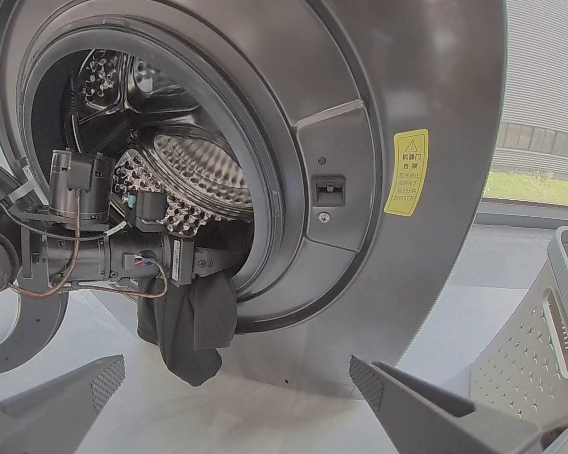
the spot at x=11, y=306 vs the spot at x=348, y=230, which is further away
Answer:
spot at x=11, y=306
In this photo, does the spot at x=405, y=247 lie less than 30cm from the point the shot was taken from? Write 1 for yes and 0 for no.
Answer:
1
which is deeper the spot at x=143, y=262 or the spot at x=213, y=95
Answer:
spot at x=143, y=262
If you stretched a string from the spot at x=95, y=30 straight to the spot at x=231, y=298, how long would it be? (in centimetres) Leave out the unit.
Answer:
27.6
